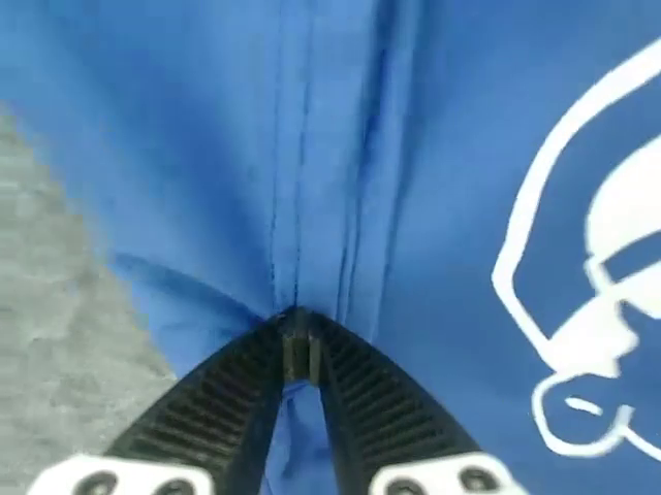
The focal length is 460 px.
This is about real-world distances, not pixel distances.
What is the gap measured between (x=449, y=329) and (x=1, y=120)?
0.12 meters

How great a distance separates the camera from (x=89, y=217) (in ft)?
0.38

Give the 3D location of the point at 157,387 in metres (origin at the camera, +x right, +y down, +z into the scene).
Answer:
(-0.057, 0.044, 0.146)

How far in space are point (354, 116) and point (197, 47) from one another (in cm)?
3.5

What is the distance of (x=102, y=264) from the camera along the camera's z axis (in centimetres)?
12.3

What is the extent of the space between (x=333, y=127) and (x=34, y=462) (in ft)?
0.53

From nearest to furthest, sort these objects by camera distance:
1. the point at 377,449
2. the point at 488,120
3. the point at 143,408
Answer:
the point at 377,449 < the point at 488,120 < the point at 143,408

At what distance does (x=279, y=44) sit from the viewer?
0.10 meters

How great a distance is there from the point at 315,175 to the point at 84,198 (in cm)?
5.6

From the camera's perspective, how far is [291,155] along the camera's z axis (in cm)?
10.8

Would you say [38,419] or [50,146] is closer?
[50,146]

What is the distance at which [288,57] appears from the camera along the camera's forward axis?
0.10 m

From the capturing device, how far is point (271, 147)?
4.23 inches

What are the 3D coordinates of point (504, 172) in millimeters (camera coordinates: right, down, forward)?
(39, -18, 110)

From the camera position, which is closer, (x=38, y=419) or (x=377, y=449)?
(x=377, y=449)

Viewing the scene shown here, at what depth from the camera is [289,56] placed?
97 millimetres

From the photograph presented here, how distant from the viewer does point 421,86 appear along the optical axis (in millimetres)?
100

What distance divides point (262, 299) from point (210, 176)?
0.04 meters

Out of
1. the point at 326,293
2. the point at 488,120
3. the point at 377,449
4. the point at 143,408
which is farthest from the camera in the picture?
the point at 143,408

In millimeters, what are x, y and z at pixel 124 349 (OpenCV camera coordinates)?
(-64, 30, 138)

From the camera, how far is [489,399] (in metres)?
0.14

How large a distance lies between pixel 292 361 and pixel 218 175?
0.166 feet
